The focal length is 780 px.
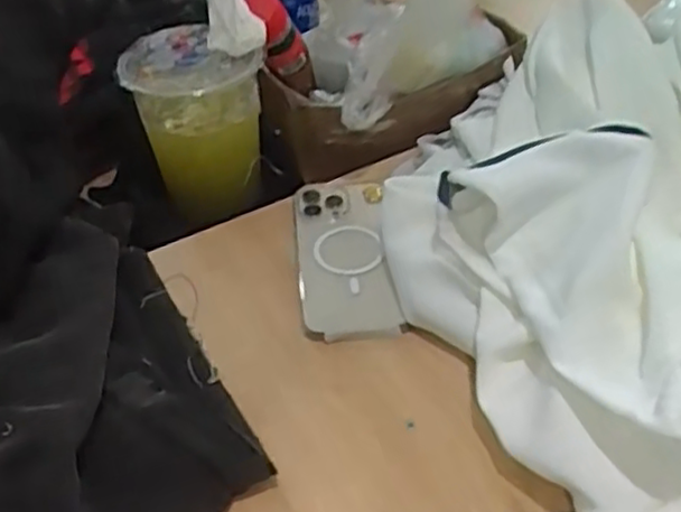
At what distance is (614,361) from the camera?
1.365 ft

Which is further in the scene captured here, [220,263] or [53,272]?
[220,263]

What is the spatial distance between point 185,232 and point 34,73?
17.1cm

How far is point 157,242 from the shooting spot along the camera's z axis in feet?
1.999

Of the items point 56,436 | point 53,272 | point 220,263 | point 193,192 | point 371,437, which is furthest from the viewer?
point 193,192

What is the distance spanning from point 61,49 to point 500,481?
484 mm

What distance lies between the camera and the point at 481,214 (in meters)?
0.527

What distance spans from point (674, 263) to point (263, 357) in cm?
26.2

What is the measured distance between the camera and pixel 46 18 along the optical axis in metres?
0.612

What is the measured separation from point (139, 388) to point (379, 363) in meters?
0.155

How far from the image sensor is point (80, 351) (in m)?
0.471

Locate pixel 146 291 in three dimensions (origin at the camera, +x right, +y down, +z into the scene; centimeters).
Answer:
(-13.9, 2.6, 55.7)

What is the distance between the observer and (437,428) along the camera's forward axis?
0.475 m

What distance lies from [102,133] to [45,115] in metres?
0.099

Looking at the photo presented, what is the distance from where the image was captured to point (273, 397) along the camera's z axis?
498 mm

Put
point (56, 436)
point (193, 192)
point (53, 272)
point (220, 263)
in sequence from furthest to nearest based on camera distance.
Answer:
1. point (193, 192)
2. point (220, 263)
3. point (53, 272)
4. point (56, 436)

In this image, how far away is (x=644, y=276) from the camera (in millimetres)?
445

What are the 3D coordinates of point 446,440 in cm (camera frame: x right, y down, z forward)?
(6.4, 11.1, 46.7)

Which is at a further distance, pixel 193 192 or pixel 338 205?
pixel 193 192

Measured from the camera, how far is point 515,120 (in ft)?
2.063

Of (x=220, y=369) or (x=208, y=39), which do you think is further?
(x=208, y=39)

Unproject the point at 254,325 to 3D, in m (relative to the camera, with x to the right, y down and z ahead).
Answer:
(-0.059, 0.048, 0.535)

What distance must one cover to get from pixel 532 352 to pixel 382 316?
113 mm
